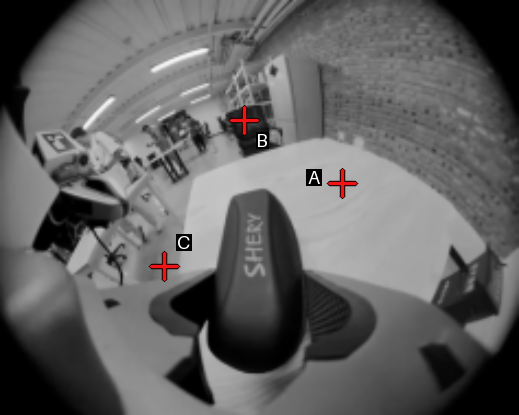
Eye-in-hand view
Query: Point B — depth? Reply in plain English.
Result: Depth: 138 cm.
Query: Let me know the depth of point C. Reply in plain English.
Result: I'd estimate 104 cm.
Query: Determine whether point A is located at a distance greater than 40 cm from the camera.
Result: no
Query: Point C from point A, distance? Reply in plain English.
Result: Somewhere around 161 cm.
